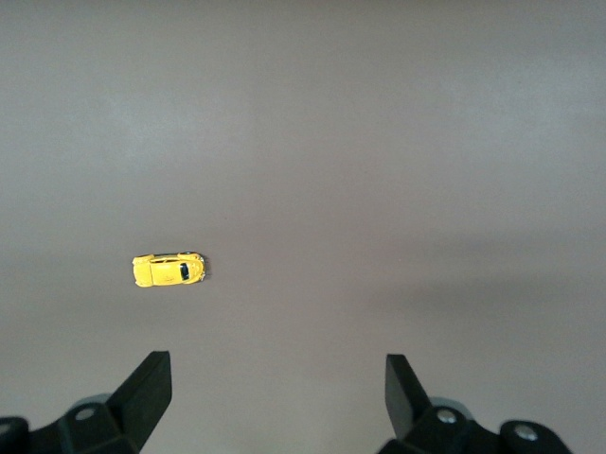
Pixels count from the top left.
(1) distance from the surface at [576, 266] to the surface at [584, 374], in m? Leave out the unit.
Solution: 0.175
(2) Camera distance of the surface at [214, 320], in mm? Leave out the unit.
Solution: 572
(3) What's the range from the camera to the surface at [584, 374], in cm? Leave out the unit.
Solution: 56.0
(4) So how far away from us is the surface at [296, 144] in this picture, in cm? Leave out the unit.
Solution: 51.9
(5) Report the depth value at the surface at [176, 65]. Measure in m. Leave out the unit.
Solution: 0.506
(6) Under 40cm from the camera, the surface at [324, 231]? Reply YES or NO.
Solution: NO
